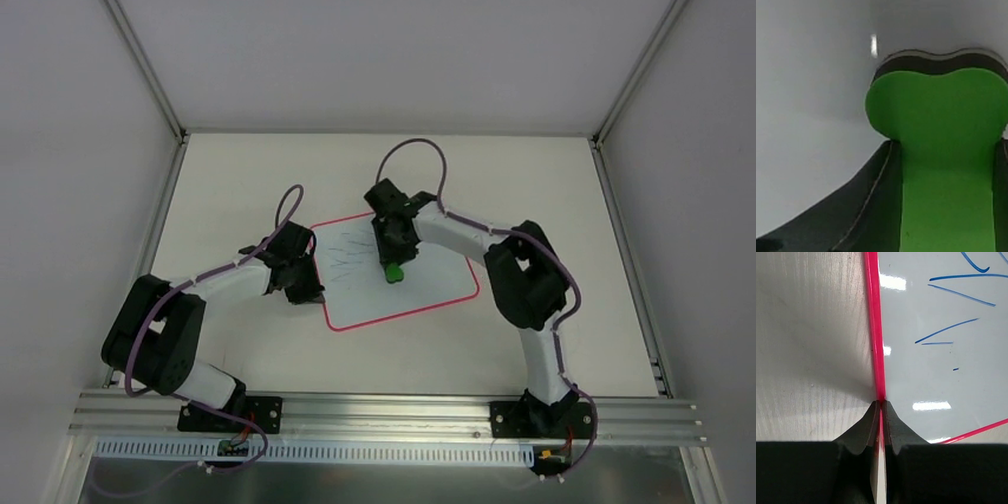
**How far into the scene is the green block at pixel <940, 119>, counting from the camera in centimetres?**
14.4cm.

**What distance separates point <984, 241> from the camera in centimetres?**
16.1cm.

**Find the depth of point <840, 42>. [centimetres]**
14.9cm.

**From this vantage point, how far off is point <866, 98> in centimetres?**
14.3cm.

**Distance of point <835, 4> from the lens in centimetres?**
14.3cm.

